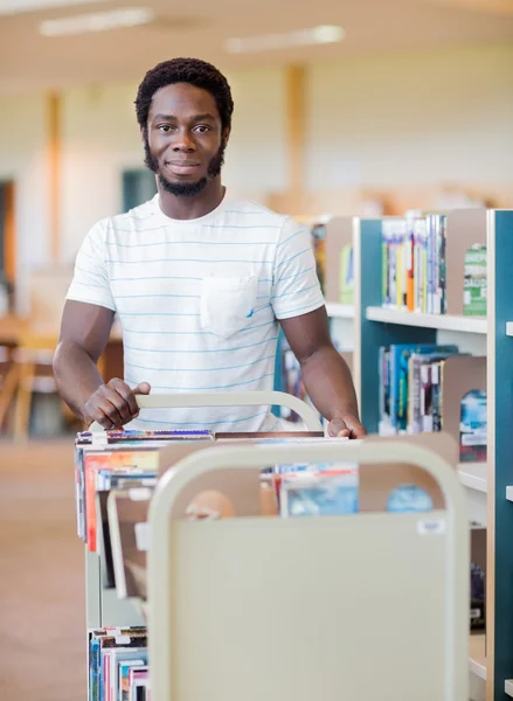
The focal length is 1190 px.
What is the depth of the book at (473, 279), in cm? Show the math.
Edge pixels: (476, 243), (475, 316)
Physical span ≈ 20.6 cm
Span in the image = √((476 − 475)² + (316 − 243)²) = 73 px
Distance = focal length × physical span ÷ span in the image = 1190 × 20.6 ÷ 73 = 335.8 cm
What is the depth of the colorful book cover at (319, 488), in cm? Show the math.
Edge pixels: (279, 492), (358, 490)
Physical span ≈ 11.3 cm
Span in the image = √((358 − 279)² + (492 − 490)²) = 79 px
Distance = focal length × physical span ÷ span in the image = 1190 × 11.3 ÷ 79 = 170.2 cm
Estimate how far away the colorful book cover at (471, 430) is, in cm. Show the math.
Edge pixels: (472, 390), (472, 462)
Physical span ≈ 21.1 cm
Span in the image = 462 − 390 = 72 px
Distance = focal length × physical span ÷ span in the image = 1190 × 21.1 ÷ 72 = 348.7 cm
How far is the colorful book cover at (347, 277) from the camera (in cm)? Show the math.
Edge pixels: (347, 244), (346, 304)
Physical span ≈ 22.0 cm
Span in the image = √((347 − 346)² + (304 − 244)²) = 60 px
Distance = focal length × physical span ÷ span in the image = 1190 × 22.0 ÷ 60 = 436.3 cm
